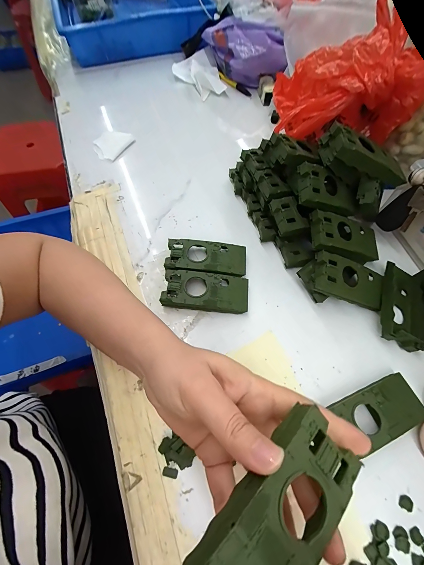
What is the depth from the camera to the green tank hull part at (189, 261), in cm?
32.9
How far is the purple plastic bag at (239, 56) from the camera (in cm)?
51.0
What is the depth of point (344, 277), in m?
0.281
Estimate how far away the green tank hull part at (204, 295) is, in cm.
30.6
